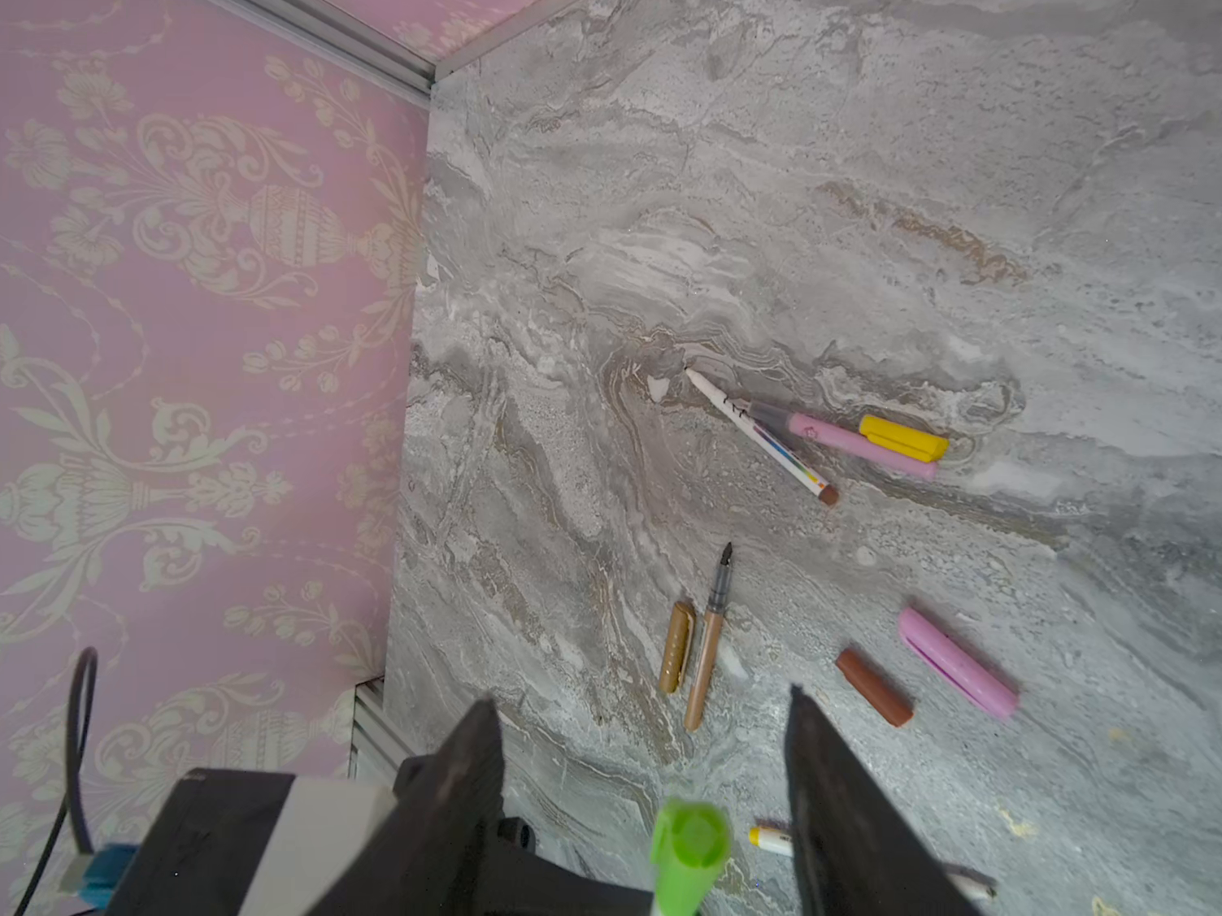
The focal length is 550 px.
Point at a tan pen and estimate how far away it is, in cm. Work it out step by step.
Pixel: (723, 572)
Endpoints: (691, 732), (729, 543)
Size in the image = √((729 − 691)² + (732 − 543)²) = 193 px
Real size ≈ 12.4 cm
Distance = focal length × real size ÷ size in the image = 550 × 12.4 ÷ 193 = 35.3 cm
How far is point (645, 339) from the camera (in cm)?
41.6
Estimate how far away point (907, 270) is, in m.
0.30
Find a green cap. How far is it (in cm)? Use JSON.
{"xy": [679, 832], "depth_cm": 10.4}
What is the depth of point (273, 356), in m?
0.61
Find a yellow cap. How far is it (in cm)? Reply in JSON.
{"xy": [896, 436], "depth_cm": 28.9}
